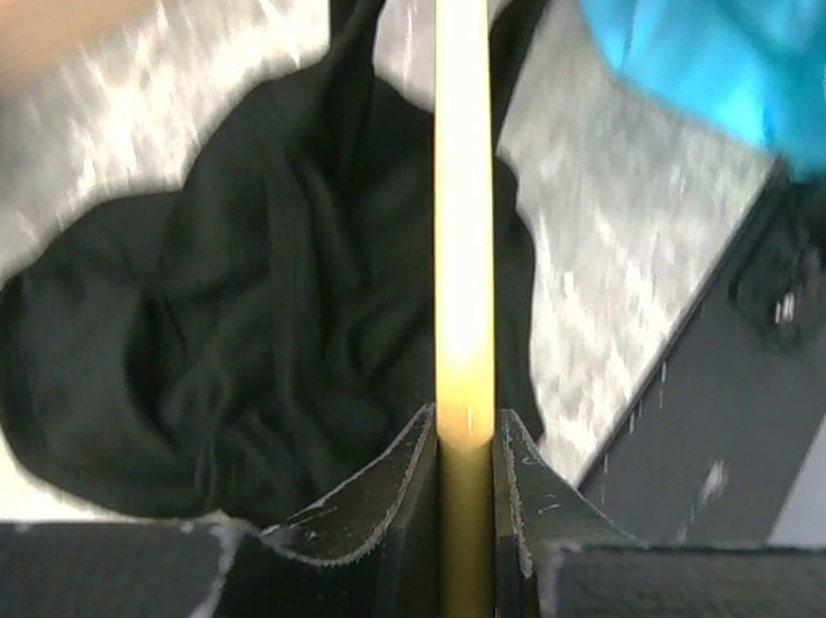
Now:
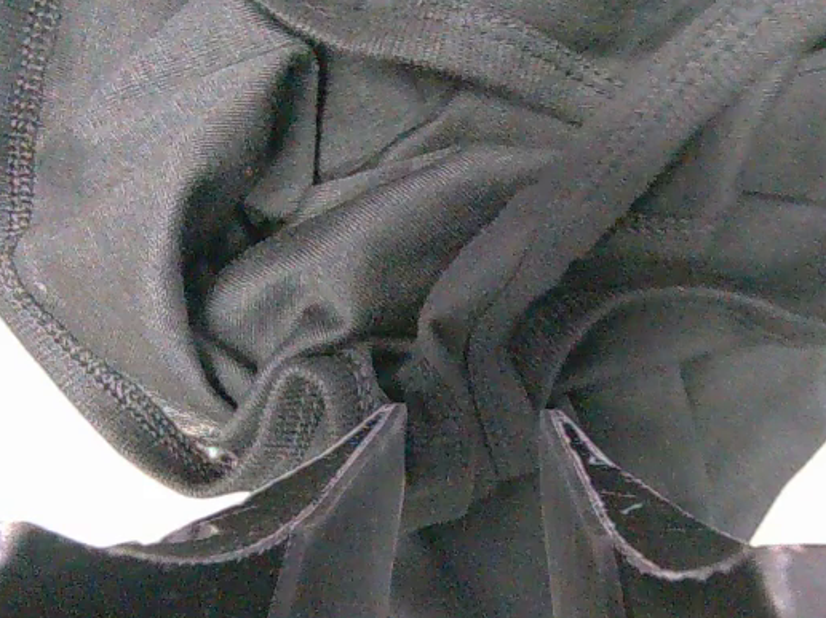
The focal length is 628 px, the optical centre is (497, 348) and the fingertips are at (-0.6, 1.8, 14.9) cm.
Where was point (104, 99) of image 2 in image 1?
[60, 363]
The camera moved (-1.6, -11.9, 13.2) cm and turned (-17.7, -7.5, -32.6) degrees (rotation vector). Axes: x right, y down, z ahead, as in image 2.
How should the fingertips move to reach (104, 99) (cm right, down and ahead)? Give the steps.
Same point in image 1: (60, 363)
Lens distortion: small
With the camera's turn undone = (60, 363) rotated by (17.7, 7.5, 32.6) degrees = (249, -45)
Disparity in x = 249 − 104 = 145 px
Pixels from centre = 249 − 497 = -248 px
Depth = (focal length × move right − pixels from centre × move ahead) / disparity = (628 × (-1.6) − (-248) × 13.2) / 145 = (-1004.8 − (-3273.6)) / 145 = 2268.8 / 145 = 15.6 cm
Right of the camera ≈ -9.9 cm
Down from the camera ≈ -6.3 cm
Offset = (right, down, depth) − fingertips = (-9.9, -6.3, 15.6) − (-0.6, 1.8, 14.9) = (-9.3, -8.1, 0.7) cm
Between the fingers? no
